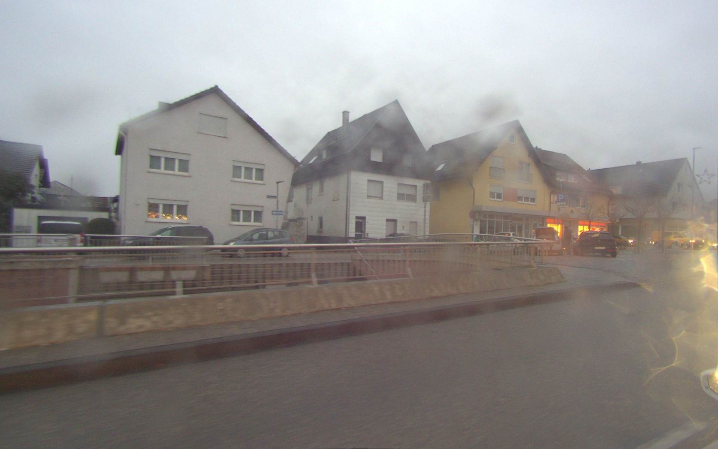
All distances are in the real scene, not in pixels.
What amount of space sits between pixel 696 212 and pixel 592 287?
6625cm

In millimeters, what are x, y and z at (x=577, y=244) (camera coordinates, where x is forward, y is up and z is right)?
(21295, -944, 12484)

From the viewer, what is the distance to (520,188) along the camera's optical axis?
128ft

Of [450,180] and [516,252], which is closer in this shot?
[516,252]

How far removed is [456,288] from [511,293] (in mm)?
1124

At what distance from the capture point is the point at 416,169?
33.4 metres

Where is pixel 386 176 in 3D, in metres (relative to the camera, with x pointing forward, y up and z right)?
(32.11, 4.29, 2.15)

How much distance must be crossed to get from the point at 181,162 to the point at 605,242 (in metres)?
25.2

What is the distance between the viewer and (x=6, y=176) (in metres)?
22.9

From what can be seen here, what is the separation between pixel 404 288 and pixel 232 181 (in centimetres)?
2011

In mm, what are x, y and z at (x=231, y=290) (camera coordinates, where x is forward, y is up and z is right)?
(13300, -2185, -4700)

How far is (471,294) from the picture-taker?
7.36m

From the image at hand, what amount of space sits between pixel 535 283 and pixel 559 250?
15.2 m

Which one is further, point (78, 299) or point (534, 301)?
point (78, 299)

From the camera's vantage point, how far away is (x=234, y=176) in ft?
79.9

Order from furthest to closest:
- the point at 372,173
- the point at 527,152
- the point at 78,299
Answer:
the point at 527,152, the point at 372,173, the point at 78,299

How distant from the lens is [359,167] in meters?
30.8

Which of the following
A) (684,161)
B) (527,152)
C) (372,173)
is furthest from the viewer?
(684,161)

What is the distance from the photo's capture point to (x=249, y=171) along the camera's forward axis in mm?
25173

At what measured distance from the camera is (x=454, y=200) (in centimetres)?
3717

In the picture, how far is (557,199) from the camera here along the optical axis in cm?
2634

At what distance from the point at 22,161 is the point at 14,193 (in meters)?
5.41

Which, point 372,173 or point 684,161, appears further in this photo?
point 684,161
